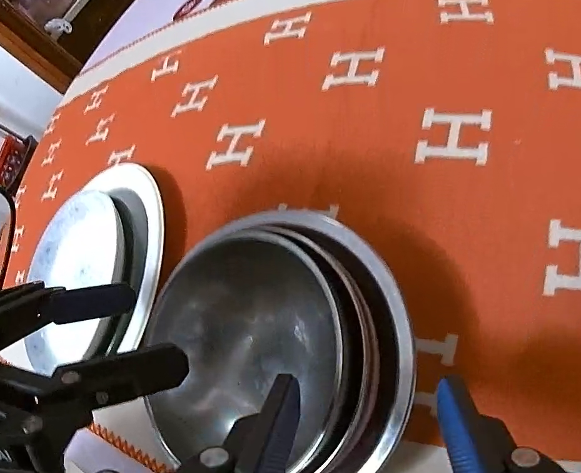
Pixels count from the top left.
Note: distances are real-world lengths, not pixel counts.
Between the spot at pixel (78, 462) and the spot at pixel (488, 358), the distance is three hundred fifty-three millimetres.
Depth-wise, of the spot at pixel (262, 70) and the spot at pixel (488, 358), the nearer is the spot at pixel (488, 358).
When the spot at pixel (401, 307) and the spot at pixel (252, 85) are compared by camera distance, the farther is the spot at pixel (252, 85).
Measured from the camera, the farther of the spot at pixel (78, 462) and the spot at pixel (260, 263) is the spot at pixel (78, 462).
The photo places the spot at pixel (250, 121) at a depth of three hundred nine millimetres.
